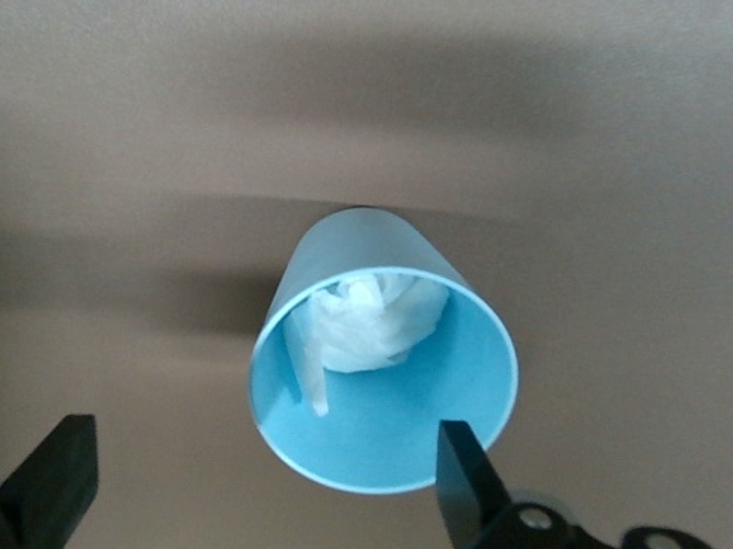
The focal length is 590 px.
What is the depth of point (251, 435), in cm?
27.3
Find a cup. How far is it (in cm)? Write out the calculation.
Pixel: (376, 442)
Edges: (277, 453), (462, 278)
Span in pixels = √((462 - 277)² + (453 - 278)²) = 255 px
Real span ≈ 7.5 cm
Depth = focal length × real span / span in pixels = 590 × 7.5 / 255 = 17.4 cm
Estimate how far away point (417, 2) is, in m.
0.21
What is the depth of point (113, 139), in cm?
22.3
